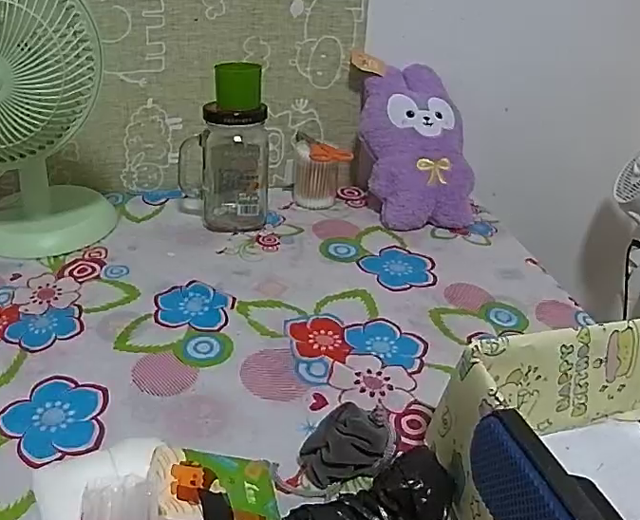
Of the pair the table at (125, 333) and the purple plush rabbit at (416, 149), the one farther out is the purple plush rabbit.
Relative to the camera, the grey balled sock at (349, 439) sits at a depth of 33.7cm.
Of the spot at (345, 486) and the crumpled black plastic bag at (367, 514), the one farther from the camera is the spot at (345, 486).
